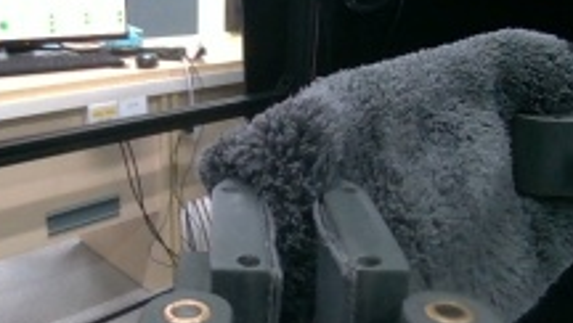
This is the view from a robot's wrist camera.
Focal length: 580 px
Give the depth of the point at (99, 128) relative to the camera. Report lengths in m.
1.08
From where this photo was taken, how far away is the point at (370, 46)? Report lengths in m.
1.45
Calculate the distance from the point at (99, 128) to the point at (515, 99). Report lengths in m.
0.99
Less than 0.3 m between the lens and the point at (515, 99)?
yes
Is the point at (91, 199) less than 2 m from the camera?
yes
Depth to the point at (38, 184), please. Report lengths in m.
1.38
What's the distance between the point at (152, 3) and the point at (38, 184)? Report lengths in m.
3.17
